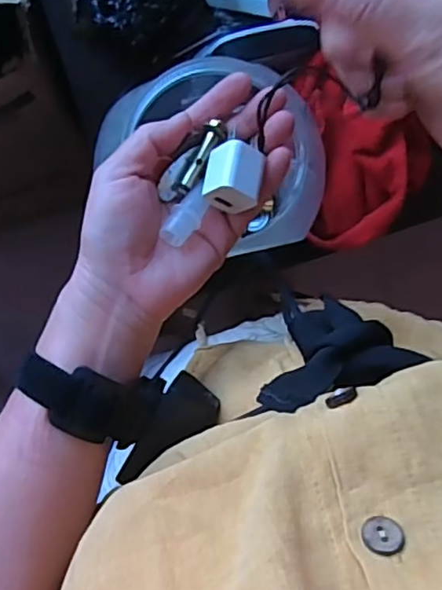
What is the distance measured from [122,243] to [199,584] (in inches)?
6.88

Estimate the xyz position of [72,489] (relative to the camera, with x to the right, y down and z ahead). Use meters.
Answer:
(-0.078, 0.102, 0.304)

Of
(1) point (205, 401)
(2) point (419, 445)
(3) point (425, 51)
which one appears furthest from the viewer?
(1) point (205, 401)

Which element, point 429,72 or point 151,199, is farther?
point 151,199

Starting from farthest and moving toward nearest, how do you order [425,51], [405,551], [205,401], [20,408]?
[205,401] > [20,408] > [425,51] > [405,551]

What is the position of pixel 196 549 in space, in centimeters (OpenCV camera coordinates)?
(-0.9, 9.2, 21.3)

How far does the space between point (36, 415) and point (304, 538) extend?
162mm

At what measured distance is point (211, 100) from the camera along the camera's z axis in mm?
344

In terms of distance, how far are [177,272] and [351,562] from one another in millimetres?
184

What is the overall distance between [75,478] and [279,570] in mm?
159

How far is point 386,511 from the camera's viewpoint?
199mm

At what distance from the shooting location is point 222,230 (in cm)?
35.2

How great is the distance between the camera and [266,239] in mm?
440

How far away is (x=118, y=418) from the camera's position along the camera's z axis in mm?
312

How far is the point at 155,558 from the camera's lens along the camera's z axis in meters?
0.215

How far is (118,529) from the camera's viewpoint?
233 millimetres

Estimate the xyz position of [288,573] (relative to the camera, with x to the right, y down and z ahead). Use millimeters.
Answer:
(20, 84, 179)

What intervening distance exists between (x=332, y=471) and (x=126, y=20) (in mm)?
407

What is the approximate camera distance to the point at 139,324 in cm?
32.5

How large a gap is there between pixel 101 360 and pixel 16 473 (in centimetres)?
7.2

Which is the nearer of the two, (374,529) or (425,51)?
(374,529)

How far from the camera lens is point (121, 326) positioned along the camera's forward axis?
32.0 centimetres

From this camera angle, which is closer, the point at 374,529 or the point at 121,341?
the point at 374,529
